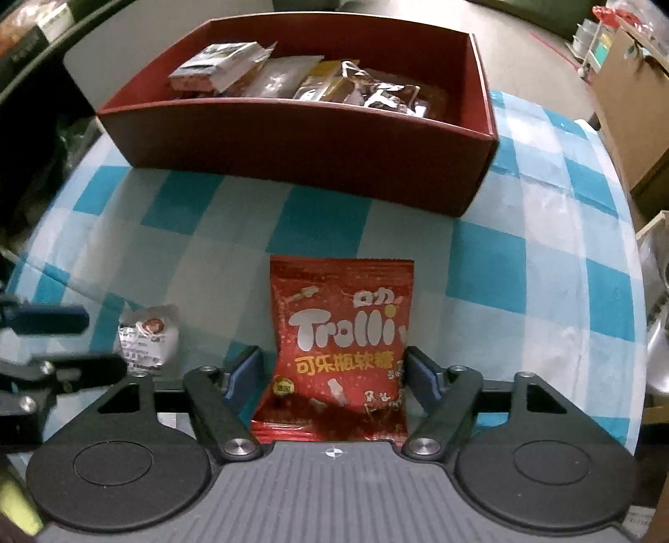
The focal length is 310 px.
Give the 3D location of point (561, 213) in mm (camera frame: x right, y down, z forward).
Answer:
(173, -53, 187)

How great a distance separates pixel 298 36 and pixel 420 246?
9.79 inches

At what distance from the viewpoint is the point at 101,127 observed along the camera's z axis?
0.342 meters

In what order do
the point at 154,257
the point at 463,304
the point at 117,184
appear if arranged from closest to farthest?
the point at 463,304, the point at 154,257, the point at 117,184

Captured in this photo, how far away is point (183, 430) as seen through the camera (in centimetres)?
13.6

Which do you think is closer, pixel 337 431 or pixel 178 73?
pixel 337 431

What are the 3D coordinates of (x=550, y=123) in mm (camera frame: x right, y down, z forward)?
(226, -167, 235)

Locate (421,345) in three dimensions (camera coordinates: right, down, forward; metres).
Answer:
(0.046, 0.033, 0.160)

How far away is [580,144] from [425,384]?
0.307 metres

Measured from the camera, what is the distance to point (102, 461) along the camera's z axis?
4.1 cm

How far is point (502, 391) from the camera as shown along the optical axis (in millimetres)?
81

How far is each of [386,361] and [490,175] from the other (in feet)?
0.542

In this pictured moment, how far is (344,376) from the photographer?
128mm

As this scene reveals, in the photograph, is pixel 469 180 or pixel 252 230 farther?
pixel 252 230

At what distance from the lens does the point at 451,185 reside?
0.164 meters

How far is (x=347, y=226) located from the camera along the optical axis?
0.621 ft

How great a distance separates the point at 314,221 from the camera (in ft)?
0.628

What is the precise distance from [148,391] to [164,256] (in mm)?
138

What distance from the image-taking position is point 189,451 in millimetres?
52

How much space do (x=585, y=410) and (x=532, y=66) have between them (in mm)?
1156

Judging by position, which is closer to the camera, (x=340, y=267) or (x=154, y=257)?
(x=340, y=267)

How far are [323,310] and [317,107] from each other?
0.101m

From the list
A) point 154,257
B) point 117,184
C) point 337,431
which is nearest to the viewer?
point 337,431
